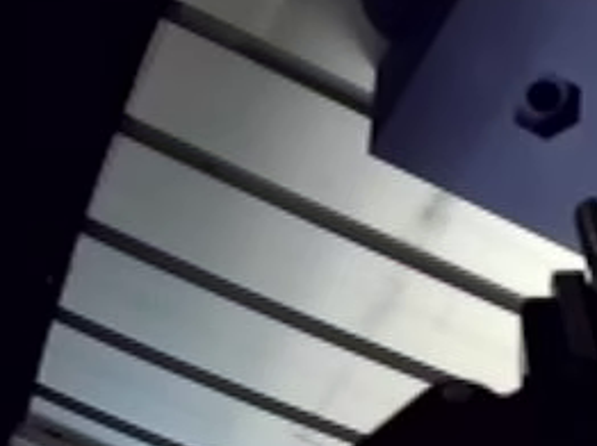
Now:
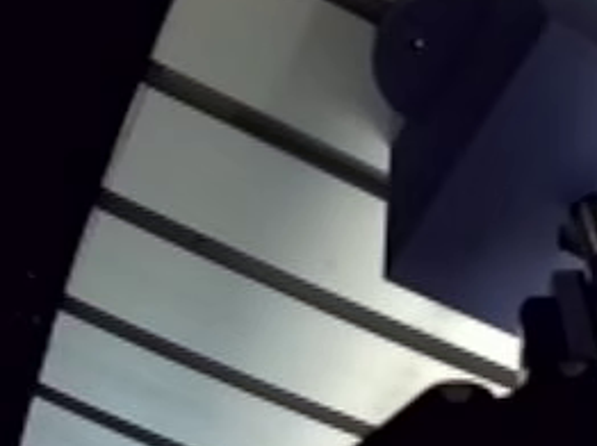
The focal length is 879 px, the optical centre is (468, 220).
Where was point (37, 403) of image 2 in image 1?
[55, 328]
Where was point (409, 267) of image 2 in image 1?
[389, 141]
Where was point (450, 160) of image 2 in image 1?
[424, 52]
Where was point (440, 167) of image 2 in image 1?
[417, 61]
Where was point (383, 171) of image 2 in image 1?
[370, 92]
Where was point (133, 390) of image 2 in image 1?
[145, 309]
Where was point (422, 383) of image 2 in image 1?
[408, 295]
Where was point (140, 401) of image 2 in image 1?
[151, 321]
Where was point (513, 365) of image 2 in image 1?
[490, 276]
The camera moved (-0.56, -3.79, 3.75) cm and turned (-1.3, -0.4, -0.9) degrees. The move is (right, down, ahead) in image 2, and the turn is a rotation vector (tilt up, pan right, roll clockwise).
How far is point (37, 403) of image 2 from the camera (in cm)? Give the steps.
Same point in image 1: (55, 328)
Lens distortion: too large to triangulate
Depth by eye: about 32.0 cm
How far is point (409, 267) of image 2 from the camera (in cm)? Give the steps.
Same point in image 1: (389, 141)
Lens distortion: small
Without the rotation = (389, 141) rotated by (1.3, 0.4, 0.9) degrees = (396, 120)
Shift in y = 120 - 267 = -147 px
Pixels from centre = 120 - 220 = -100 px
Depth = (focal length * move down - pixels from centre * move ahead) / shift = (879 * (-3.79) - (-100) * 3.75) / (-147) = (-3331.41 - (-375)) / (-147) = -2956.41 / (-147) = 20.1 cm
